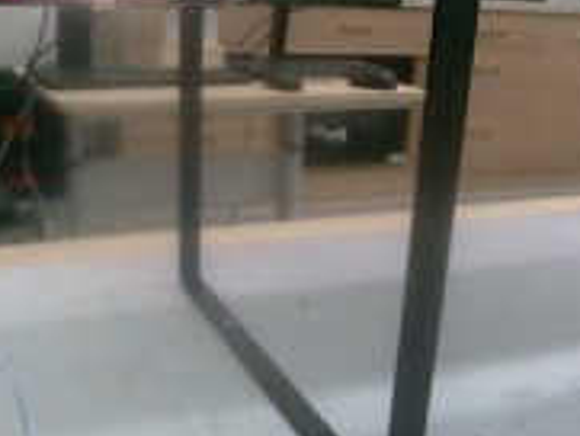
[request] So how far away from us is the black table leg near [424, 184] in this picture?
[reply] It's roughly 17 centimeters from the lens.
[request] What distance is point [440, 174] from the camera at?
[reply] Roughly 17 centimeters.
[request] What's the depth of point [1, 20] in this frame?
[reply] I'd estimate 275 centimeters.
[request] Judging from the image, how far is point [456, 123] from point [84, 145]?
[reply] That's roughly 150 centimeters.
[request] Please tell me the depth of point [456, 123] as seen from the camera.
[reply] Its depth is about 17 centimeters.
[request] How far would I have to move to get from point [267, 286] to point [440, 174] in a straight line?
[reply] I'd say 21 centimeters.
